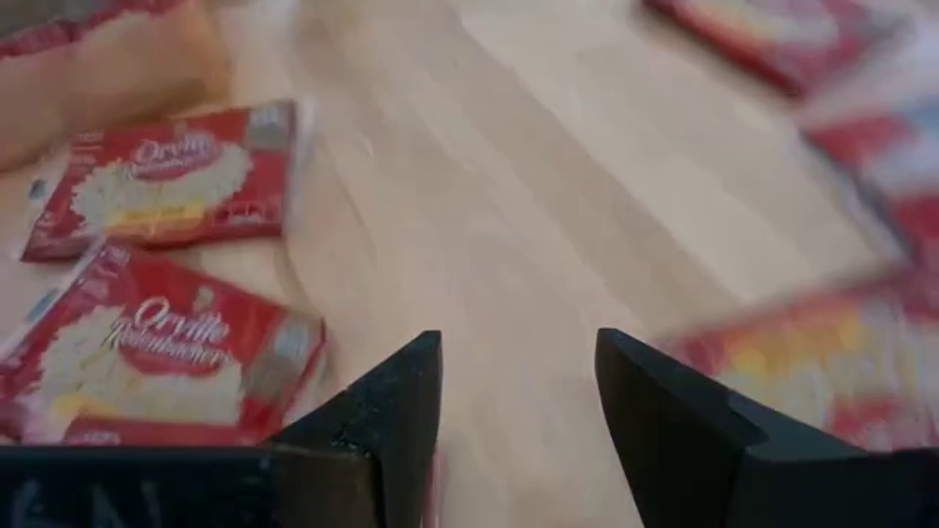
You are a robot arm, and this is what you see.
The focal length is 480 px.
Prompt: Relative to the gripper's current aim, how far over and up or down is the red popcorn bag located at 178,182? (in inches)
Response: 7.6 inches to the left, 0.1 inches up

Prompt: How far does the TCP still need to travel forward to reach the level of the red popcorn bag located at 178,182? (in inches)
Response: 7.8 inches

